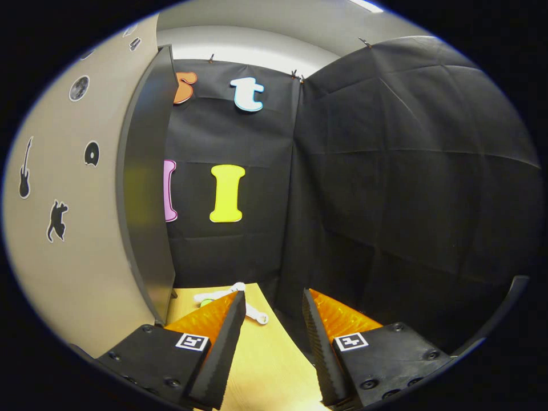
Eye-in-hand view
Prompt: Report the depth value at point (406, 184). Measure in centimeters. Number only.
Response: 47.5

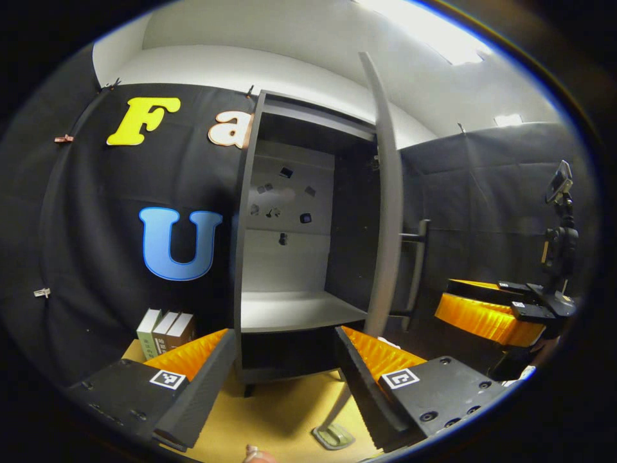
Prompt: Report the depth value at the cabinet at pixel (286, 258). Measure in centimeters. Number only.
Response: 78.3

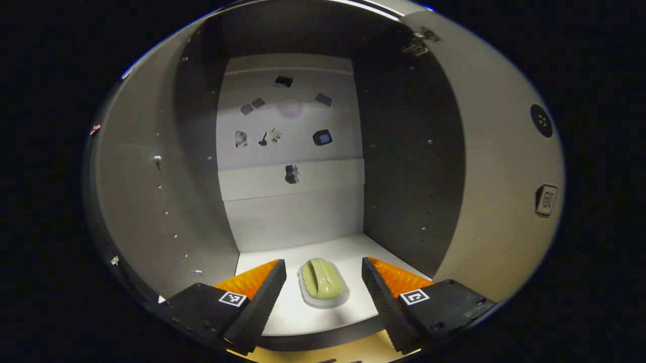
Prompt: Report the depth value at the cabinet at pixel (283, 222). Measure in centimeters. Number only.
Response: 39.8

